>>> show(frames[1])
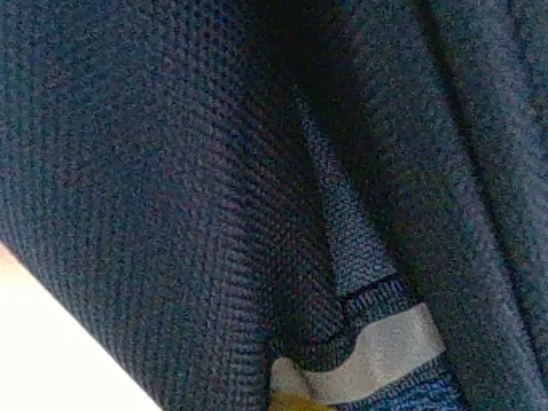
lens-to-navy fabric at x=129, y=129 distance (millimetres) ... 66
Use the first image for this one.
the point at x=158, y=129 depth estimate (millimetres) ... 66
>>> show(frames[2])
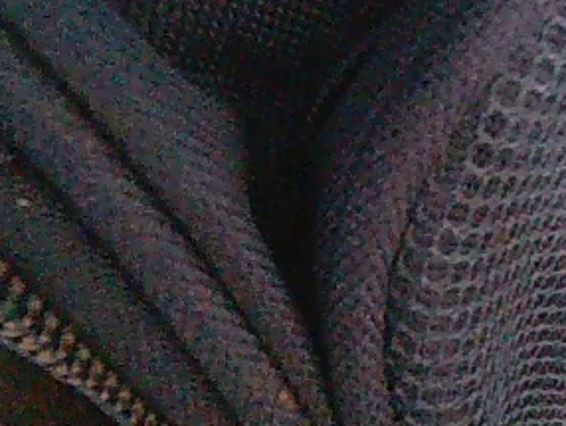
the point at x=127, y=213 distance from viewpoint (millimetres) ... 64
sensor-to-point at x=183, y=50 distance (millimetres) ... 71
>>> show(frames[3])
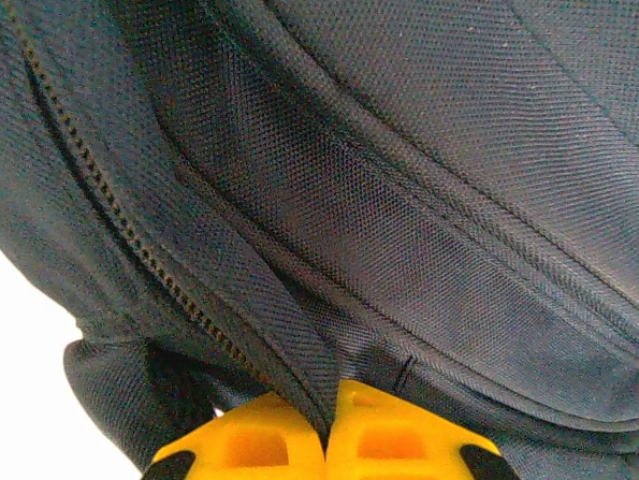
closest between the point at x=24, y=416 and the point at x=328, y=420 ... point at x=328, y=420
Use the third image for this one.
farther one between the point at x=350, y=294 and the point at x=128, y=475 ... point at x=128, y=475
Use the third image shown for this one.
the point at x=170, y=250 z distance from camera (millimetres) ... 65
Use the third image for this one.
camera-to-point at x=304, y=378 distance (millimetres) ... 73
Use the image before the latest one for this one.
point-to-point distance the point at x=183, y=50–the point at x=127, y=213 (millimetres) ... 16
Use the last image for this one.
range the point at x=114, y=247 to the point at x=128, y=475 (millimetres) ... 141
